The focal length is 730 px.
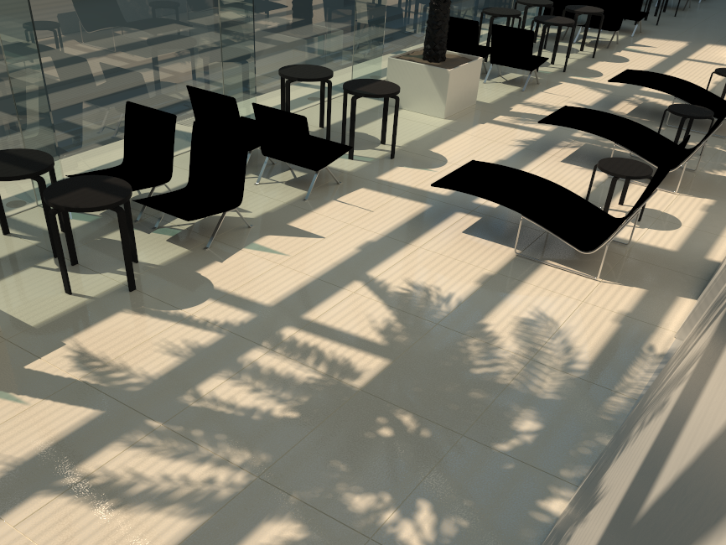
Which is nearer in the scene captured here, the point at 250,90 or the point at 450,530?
the point at 450,530

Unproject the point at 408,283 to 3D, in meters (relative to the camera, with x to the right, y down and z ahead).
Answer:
(0.40, 0.11, 6.59)

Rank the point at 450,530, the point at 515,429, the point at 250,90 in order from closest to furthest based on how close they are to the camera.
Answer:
1. the point at 450,530
2. the point at 515,429
3. the point at 250,90

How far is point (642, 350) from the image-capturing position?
19.1ft

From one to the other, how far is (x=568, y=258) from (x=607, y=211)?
1.07m

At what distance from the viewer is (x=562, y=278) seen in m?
6.84

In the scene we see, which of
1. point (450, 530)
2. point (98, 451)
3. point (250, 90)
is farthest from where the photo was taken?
point (250, 90)

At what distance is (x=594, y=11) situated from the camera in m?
14.4

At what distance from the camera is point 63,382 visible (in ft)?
16.4

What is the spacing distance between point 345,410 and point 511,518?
4.50ft

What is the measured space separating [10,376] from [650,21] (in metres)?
17.3

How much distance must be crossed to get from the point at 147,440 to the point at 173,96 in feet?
17.4

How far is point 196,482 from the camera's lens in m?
4.22

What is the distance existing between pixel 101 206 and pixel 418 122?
5.86m

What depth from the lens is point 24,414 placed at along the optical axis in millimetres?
4684

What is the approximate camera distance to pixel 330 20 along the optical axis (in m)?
10.9

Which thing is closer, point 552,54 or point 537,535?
point 537,535

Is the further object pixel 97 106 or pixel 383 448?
pixel 97 106

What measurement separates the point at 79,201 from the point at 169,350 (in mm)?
1409

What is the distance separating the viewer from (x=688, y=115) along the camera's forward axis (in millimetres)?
9822

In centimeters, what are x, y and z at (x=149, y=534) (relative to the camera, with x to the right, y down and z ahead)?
(-118, 144, 384)

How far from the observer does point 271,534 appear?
3895mm

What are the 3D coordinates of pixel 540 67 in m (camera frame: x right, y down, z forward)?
(3.12, -3.53, 13.90)
